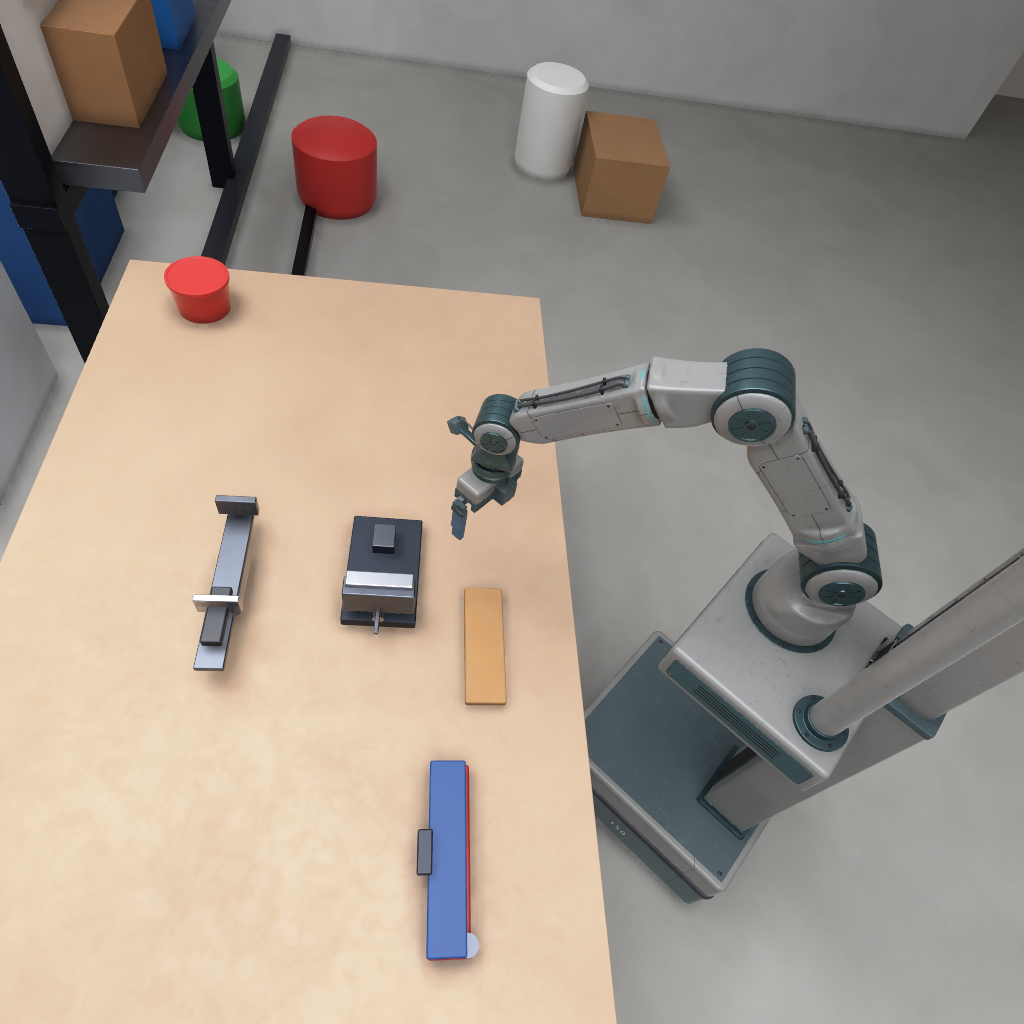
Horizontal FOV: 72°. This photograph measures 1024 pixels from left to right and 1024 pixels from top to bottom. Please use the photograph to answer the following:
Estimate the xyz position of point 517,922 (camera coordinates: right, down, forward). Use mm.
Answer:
(8, 589, 1014)

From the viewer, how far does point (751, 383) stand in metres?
0.832

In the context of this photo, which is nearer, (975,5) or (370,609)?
(370,609)

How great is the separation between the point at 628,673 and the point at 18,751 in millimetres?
1308

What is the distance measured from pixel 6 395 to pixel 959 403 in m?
3.619

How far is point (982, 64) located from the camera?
433.5cm

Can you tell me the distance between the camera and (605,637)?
217.6cm

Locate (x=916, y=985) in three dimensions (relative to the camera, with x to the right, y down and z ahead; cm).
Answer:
(100.2, 117.3, 175.0)

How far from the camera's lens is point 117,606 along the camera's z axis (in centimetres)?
119.4

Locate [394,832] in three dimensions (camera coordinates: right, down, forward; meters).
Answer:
(-0.176, 0.480, 1.057)

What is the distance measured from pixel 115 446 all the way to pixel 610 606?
4.764 ft

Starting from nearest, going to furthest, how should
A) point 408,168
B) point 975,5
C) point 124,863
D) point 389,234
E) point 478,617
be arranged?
point 124,863
point 478,617
point 389,234
point 408,168
point 975,5

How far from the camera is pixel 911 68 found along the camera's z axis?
4.335 metres

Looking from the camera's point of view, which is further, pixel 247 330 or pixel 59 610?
pixel 247 330

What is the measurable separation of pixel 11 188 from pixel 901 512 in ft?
9.538

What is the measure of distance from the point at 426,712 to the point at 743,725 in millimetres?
517

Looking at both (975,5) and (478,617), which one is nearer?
(478,617)

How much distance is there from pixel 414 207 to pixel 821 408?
205.4cm

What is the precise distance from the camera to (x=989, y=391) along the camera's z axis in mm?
3178

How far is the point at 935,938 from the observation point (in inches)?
71.62

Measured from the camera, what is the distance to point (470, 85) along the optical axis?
411.6 cm

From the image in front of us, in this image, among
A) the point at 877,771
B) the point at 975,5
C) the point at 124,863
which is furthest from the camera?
the point at 975,5

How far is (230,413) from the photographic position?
1.468 m
